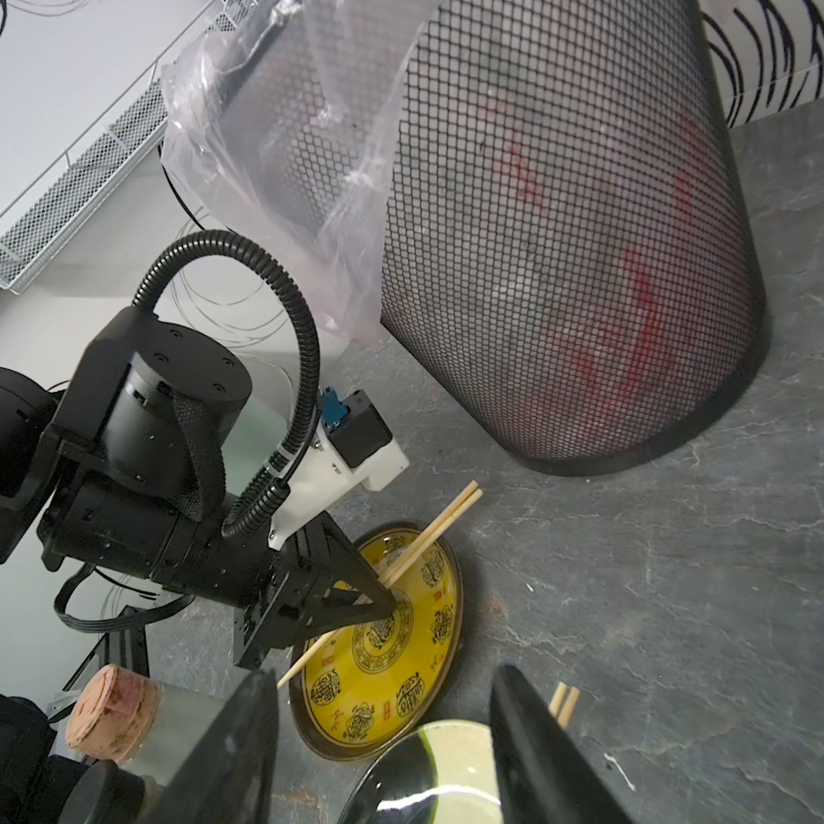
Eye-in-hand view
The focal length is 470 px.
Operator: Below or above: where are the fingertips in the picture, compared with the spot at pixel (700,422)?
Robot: below
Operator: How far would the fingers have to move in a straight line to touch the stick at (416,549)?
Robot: 9.1 inches
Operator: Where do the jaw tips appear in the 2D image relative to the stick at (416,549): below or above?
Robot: below
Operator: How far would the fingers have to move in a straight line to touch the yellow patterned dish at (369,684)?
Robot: 9.3 inches
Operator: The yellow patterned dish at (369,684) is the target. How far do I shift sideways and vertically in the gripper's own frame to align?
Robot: 0.4 inches left, 7.5 inches down
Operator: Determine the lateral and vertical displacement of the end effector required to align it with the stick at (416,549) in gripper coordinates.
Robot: 0.8 inches right, 5.1 inches down
